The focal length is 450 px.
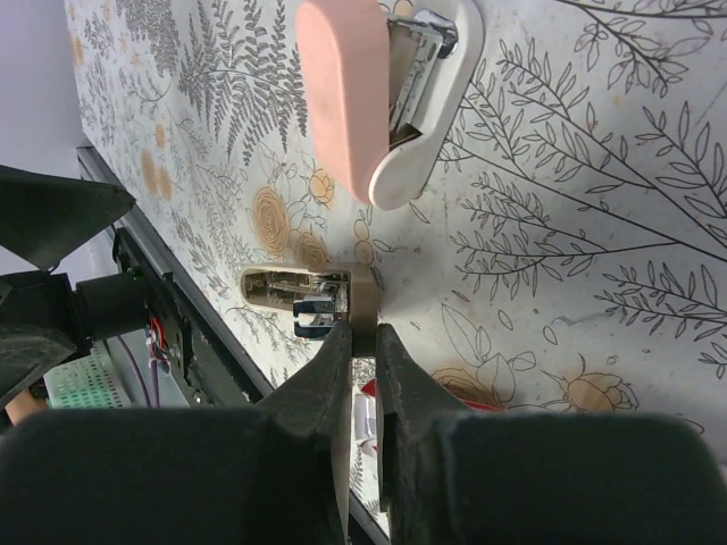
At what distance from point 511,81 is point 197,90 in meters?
0.23

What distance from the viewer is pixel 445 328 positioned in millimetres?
167

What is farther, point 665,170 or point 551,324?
point 551,324

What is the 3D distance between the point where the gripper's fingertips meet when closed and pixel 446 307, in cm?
3.4

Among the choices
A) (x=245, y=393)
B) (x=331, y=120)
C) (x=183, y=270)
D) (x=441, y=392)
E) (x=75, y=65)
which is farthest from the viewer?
(x=75, y=65)

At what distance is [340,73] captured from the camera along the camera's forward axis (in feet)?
0.36

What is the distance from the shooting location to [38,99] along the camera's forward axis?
567 mm

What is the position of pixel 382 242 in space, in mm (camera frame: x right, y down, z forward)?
(6, -14, 183)

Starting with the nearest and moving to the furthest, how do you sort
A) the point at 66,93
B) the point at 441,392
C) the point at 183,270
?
the point at 441,392 < the point at 183,270 < the point at 66,93

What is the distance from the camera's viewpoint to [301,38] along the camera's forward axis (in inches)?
4.50

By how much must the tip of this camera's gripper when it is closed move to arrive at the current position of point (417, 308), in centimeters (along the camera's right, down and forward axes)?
(2.0, -0.6, 2.7)

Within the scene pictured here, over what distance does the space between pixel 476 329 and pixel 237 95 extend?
185 millimetres

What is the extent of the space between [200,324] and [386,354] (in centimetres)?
31.6

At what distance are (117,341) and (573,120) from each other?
0.75m

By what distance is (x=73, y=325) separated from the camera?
15.98 inches

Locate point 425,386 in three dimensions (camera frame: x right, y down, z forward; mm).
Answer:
(12, 22, 89)

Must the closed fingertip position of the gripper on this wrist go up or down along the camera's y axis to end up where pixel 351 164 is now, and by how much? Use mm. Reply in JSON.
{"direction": "up", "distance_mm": 52}

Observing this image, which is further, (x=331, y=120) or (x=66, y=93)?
(x=66, y=93)

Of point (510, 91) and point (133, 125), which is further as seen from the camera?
point (133, 125)

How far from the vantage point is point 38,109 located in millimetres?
573

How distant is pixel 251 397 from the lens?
0.34 meters

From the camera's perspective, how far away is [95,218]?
229 millimetres

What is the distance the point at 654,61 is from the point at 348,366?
9.8 cm

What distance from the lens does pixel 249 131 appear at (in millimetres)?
244

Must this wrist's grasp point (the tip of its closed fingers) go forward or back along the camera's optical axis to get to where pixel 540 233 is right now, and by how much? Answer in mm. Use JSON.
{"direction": "back", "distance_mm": 19}

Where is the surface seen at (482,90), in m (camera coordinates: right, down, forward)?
(0.035, -0.056, 0.133)

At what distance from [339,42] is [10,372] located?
0.517 feet
